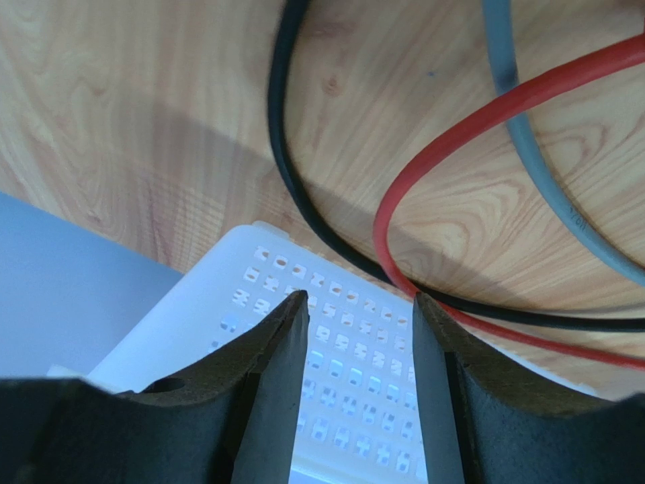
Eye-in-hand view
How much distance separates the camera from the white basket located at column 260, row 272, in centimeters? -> Around 22 centimeters.
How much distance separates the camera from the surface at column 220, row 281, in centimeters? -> Around 20 centimeters.
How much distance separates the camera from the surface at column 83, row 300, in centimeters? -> Around 40 centimeters.
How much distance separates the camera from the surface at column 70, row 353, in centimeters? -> Around 39 centimeters.
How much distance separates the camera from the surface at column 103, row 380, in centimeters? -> Around 17 centimeters.
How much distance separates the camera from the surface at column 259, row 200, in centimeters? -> Around 22 centimeters.
